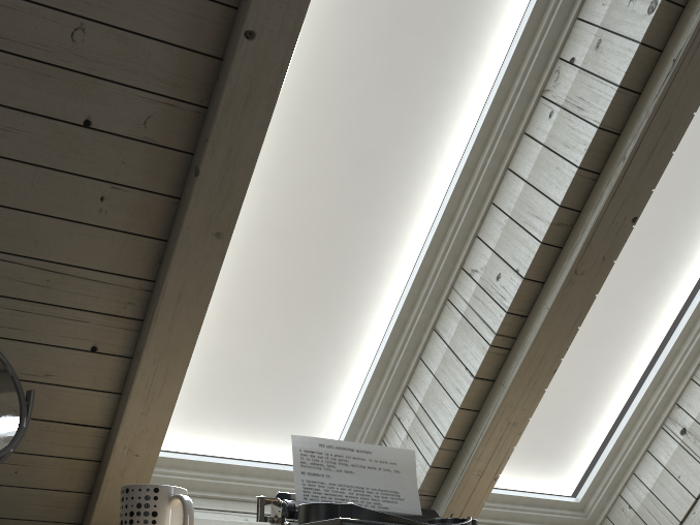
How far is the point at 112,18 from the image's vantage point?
1066 mm

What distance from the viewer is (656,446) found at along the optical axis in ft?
6.41

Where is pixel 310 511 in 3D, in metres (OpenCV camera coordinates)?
(-0.06, 0.35, 1.25)

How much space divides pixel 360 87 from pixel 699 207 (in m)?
0.77

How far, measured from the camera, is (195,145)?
1163 mm

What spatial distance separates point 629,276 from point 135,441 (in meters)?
1.06

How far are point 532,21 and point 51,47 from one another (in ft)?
2.50

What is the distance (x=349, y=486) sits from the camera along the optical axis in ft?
4.71

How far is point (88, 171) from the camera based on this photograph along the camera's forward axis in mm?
1130

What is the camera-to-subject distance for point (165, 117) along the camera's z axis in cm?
114

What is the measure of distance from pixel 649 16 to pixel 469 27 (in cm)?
29

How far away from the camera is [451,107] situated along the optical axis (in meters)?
1.56

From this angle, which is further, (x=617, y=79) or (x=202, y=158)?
(x=617, y=79)

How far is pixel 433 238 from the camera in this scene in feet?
5.21

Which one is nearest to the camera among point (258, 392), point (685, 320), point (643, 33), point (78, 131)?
point (78, 131)

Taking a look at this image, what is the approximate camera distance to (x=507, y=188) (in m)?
1.53

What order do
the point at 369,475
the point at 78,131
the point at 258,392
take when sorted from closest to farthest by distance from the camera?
the point at 78,131, the point at 369,475, the point at 258,392

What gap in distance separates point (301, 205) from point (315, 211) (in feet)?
0.09

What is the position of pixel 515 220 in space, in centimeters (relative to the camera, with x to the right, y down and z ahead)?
(26, -6, 149)

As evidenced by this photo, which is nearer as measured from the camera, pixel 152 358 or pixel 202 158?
pixel 202 158

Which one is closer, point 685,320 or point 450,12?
point 450,12

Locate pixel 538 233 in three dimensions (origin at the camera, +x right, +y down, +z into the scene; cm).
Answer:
(29, -4, 143)

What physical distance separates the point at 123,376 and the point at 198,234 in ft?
0.84
